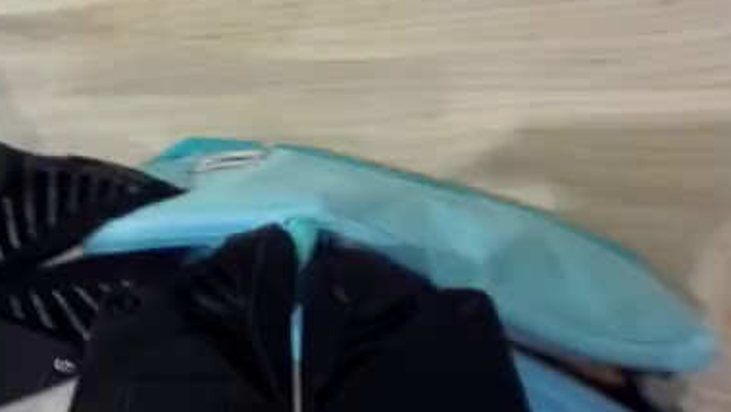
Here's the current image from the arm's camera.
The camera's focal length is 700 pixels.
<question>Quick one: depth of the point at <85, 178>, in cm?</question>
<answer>Somewhere near 24cm.</answer>
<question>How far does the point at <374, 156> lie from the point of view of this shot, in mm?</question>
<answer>314mm.</answer>
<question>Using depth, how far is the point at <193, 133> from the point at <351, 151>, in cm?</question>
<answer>Close to 8cm.</answer>
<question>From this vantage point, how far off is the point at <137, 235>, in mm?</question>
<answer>It's roughly 237mm from the lens.</answer>
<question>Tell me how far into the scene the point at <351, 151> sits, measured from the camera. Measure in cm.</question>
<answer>Looks like 32cm.</answer>
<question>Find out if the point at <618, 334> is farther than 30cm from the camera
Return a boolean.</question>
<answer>false</answer>
